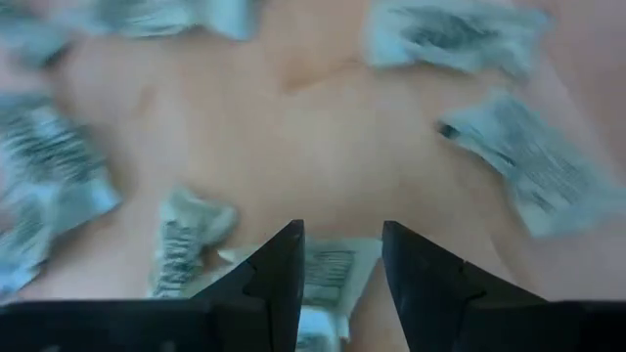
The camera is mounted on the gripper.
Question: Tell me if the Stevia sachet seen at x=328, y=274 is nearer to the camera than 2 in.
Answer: no

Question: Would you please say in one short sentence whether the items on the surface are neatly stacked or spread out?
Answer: They are spread out loosely across the surface.

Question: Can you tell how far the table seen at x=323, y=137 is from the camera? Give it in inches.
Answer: ~4.7 in

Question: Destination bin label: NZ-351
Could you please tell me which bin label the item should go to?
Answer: Bin NZ-351

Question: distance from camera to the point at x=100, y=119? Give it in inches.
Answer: ~5.5 in

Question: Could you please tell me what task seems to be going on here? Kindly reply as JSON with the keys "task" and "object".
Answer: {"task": "picking up", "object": "small sachet"}

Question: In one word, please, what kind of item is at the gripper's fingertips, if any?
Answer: Sachet

